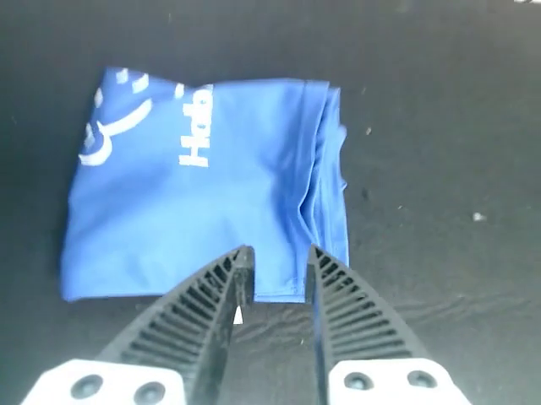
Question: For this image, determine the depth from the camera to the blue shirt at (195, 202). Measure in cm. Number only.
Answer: 26.3

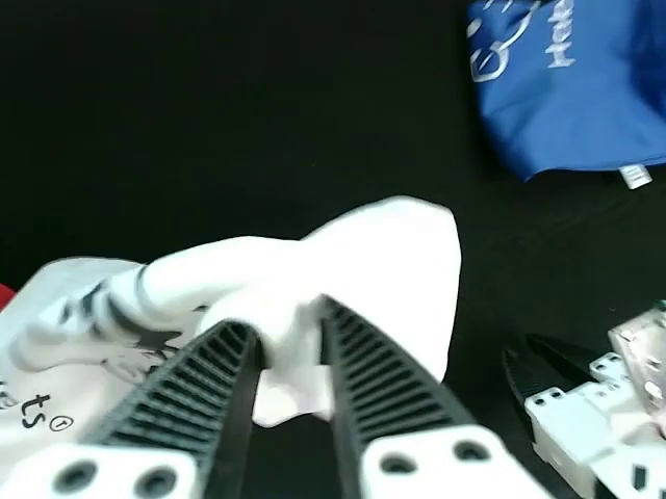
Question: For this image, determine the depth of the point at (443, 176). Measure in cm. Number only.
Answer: 36.8

